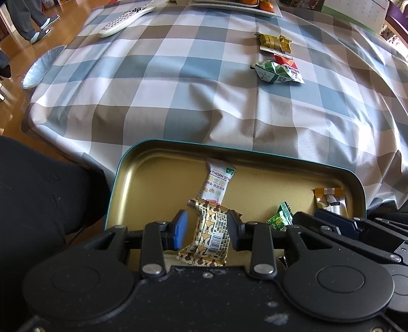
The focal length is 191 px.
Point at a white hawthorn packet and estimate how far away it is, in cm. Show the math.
Pixel: (216, 184)
Opposite edges: (209, 200), (222, 160)
Size in the image = sqrt((222 - 209)**2 + (200 - 160)**2) = 42 px
Real size ~ 5.0 cm
Distance from the camera = focal length * real size / size in the image = 191 * 5.0 / 42 = 22.7 cm
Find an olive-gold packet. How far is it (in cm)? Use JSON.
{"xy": [273, 41], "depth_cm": 30.4}
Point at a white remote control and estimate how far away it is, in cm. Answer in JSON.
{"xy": [126, 19], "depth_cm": 33.4}
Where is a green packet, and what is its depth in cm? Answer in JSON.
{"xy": [277, 72], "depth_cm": 26.9}
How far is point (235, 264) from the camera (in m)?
0.199
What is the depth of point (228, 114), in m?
0.261
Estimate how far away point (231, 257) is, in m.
0.202
